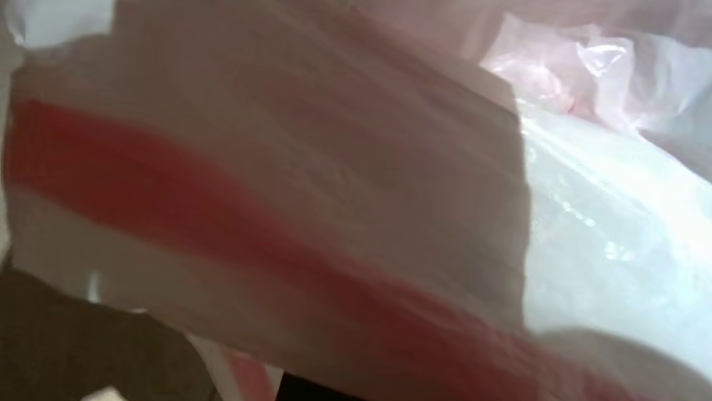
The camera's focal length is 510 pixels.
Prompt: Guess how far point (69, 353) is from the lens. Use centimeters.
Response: approximately 35.2 cm

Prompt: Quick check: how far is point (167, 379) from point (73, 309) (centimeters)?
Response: approximately 8.3 cm

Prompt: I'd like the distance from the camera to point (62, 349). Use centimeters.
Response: approximately 35.2 cm

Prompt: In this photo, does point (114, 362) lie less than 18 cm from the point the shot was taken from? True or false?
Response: false

